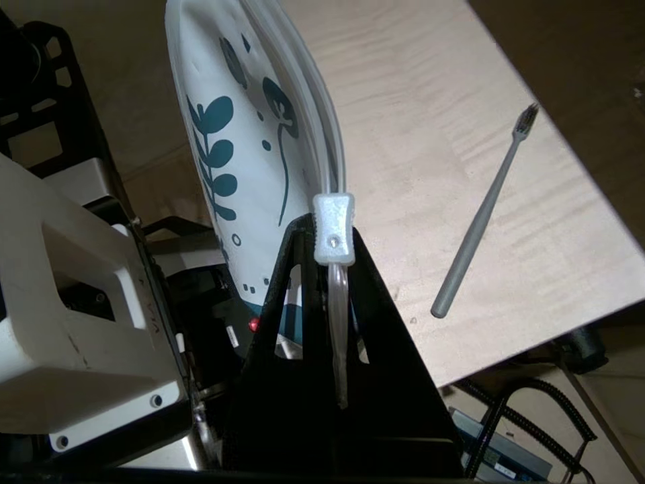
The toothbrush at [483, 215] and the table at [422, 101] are 10.6 cm apart.
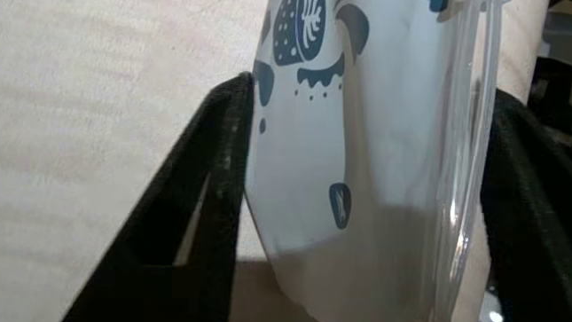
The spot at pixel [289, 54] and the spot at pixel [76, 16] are 7.0 cm apart.
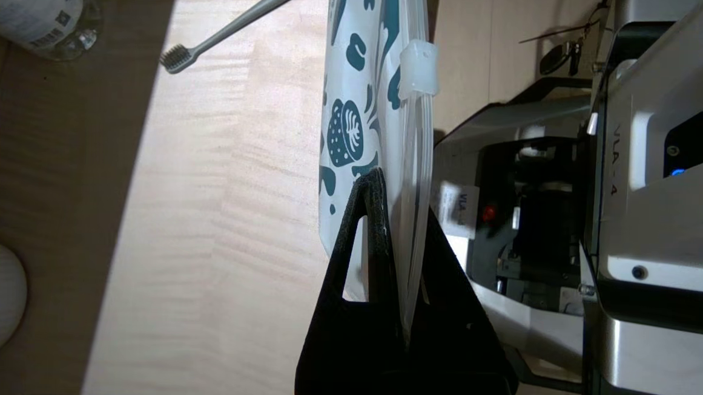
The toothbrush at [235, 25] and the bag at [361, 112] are 22.1 cm apart.
